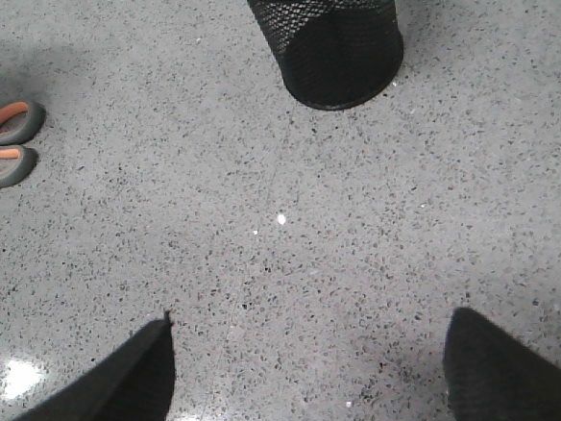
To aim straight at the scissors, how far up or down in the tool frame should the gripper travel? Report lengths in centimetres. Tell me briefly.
You need 0.4 centimetres up.
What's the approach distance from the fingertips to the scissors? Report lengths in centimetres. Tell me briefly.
Around 27.3 centimetres forward.
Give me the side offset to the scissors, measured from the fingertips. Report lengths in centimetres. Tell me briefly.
Something like 22.2 centimetres left.
